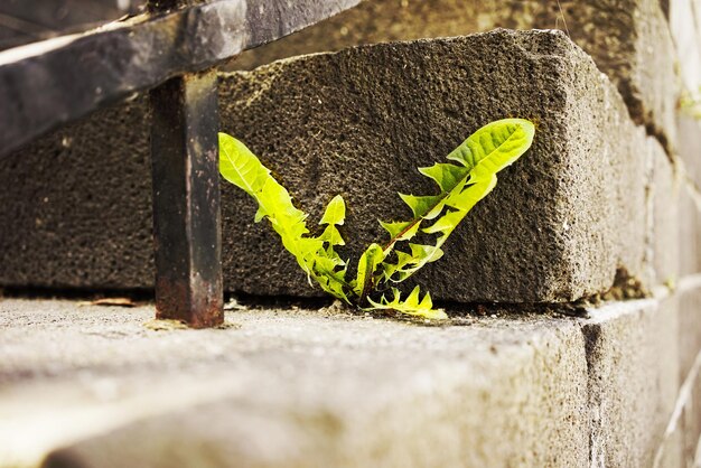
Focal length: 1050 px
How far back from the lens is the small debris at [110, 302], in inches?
26.5 inches.
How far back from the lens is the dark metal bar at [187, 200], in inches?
19.6 inches.
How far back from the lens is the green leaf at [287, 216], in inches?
22.4 inches.
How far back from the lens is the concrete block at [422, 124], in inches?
23.0 inches.
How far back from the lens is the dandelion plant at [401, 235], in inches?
22.2 inches.
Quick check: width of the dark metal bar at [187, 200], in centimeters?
3.1 centimeters.
